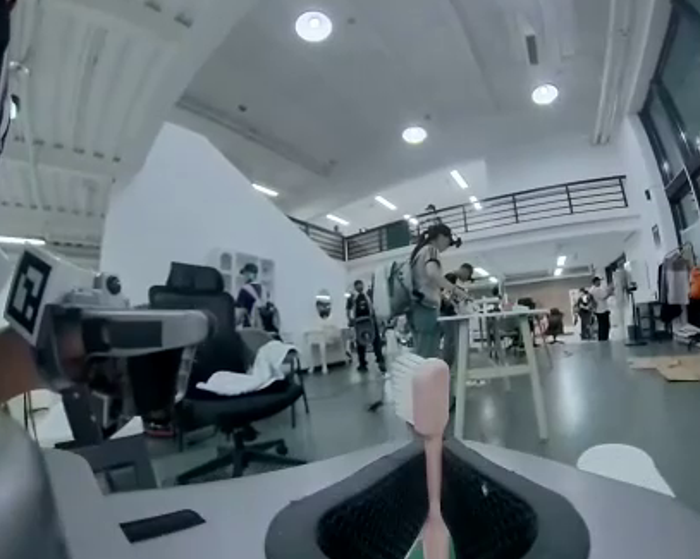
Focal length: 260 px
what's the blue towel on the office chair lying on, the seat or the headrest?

the seat, but the cloth is white

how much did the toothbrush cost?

can't tell from the photo

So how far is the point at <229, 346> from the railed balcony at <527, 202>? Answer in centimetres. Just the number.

602

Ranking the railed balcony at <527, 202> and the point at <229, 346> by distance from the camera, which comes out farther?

railed balcony

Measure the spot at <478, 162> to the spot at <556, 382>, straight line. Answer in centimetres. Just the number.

560

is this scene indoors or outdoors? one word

indoors

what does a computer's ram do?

temporarily holds data in use

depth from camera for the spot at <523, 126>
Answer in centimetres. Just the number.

460

